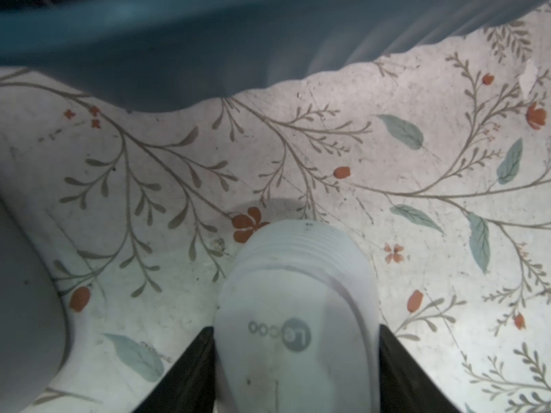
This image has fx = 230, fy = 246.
Input: Are the camera and the surface at (511, 392) separated by more than 0.063 m? True or false?
Output: true
Input: Are the camera and the surface at (359, 86) separated by more than 0.2 m? True or false?
Output: false
Input: Are the camera and the surface at (190, 223) separated by more than 0.25 m? True or false?
Output: false
Input: Are the camera and the surface at (91, 209) separated by more than 0.21 m? True or false?
Output: false
